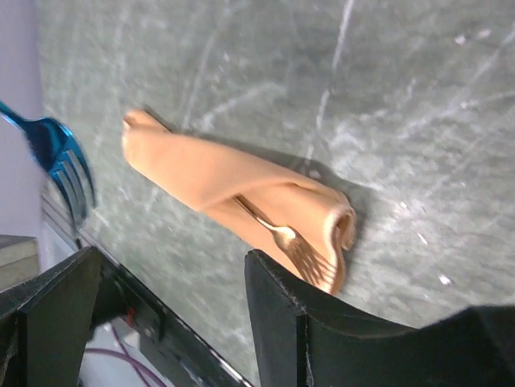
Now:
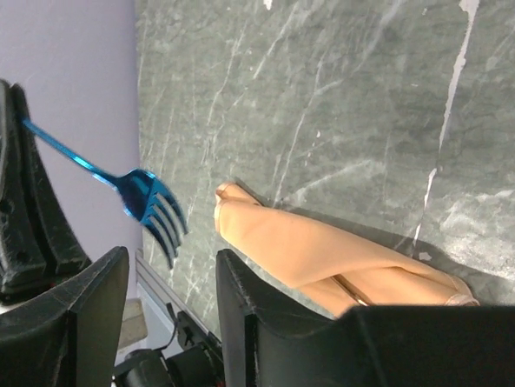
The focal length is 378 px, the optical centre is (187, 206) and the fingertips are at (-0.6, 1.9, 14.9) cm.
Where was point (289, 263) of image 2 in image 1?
[196, 187]
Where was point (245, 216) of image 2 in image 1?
[154, 144]
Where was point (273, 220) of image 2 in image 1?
[181, 146]
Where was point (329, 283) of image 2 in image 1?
[231, 203]
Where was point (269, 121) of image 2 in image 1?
[179, 43]
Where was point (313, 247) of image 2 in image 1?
[219, 170]
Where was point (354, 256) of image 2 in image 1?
[254, 175]
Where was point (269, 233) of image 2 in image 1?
[178, 159]
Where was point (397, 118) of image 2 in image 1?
[298, 41]
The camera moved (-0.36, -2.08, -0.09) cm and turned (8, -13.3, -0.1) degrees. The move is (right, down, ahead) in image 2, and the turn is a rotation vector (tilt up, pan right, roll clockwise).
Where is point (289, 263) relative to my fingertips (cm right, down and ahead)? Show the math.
Same point in image 1: (196, 187)
Lens distortion: small
Without the rotation = (196, 187) rotated by (-8, 13.3, 0.1) degrees = (286, 240)
Parallax in y = 240 - 263 = -23 px
Pixels from centre = 240 - 206 = 34 px
Depth = (focal length * move down - pixels from centre * move ahead) / parallax = (378 * (-2.08) - 34 * (-0.09)) / (-23) = (-786.24 - (-3.06)) / (-23) = -783.18 / (-23) = 34.1 cm
Right of the camera = (x - centre x) * depth / focal length = (289 - 187) * 34.1 / 378 = 9.2 cm
Down from the camera = (y - centre y) * depth / focal length = (263 - 206) * 34.1 / 378 = 5.1 cm
Offset = (right, down, depth) - fingertips = (9.2, 5.1, 34.1) - (-0.6, 1.9, 14.9) = (9.8, 3.2, 19.2) cm
Between the fingers? no
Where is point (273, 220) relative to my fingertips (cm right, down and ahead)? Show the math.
Same point in image 1: (181, 146)
Lens distortion: small
Without the rotation = (181, 146) rotated by (-8, 13.3, 0.1) degrees = (270, 199)
Parallax in y = 199 - 220 = -21 px
Pixels from centre = 199 - 206 = -7 px
Depth = (focal length * move down - pixels from centre * move ahead) / parallax = (378 * (-2.08) - (-7) * (-0.09)) / (-21) = (-786.24 - 0.63) / (-21) = -786.87 / (-21) = 37.5 cm
Right of the camera = (x - centre x) * depth / focal length = (273 - 187) * 37.5 / 378 = 8.5 cm
Down from the camera = (y - centre y) * depth / focal length = (220 - 206) * 37.5 / 378 = 1.4 cm
Offset = (right, down, depth) - fingertips = (8.5, 1.4, 37.5) - (-0.6, 1.9, 14.9) = (9.1, -0.5, 22.6) cm
Between the fingers? no
